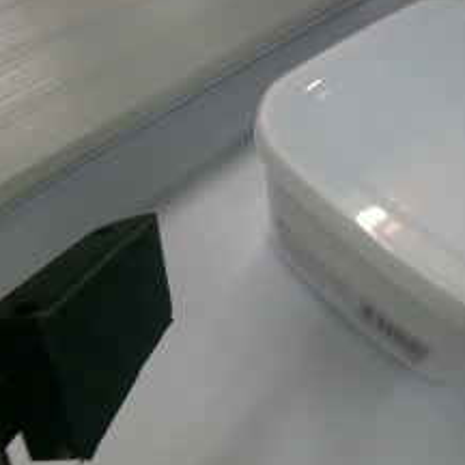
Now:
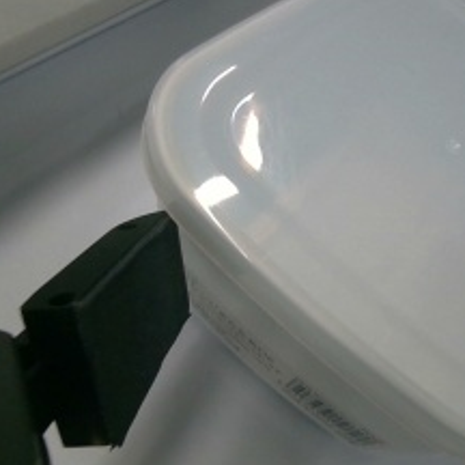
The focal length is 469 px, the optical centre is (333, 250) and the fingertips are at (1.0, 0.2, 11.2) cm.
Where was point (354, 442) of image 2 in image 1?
[413, 360]
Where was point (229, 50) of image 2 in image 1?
[319, 64]
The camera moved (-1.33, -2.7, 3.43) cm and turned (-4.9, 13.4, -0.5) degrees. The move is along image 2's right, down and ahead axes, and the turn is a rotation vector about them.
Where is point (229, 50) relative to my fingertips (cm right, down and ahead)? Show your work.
Same point in image 1: (319, 64)
Lens distortion: small
Without the rotation = (319, 64) rotated by (4.9, -13.4, 0.5) degrees = (205, 7)
Disparity in y = 7 - 50 = -43 px
Pixels from centre = 7 - 250 = -243 px
Depth = (focal length * move down - pixels from centre * move ahead) / disparity = (469 * (-2.7) - (-243) * 3.43) / (-43) = (-1266.3 - (-833.49)) / (-43) = -432.81 / (-43) = 10.1 cm
Right of the camera = (x - centre x) * depth / focal length = (229 - 333) * 10.1 / 469 = -2.2 cm
Down from the camera = (y - centre y) * depth / focal length = (50 - 250) * 10.1 / 469 = -4.3 cm
From the fingertips = (right, down, depth) - fingertips = (-2.2, -4.3, 10.1) - (1.0, 0.2, 11.2) = (-3.2, -4.5, -1.1) cm
If I closed now, would that point be between the fingertips? no
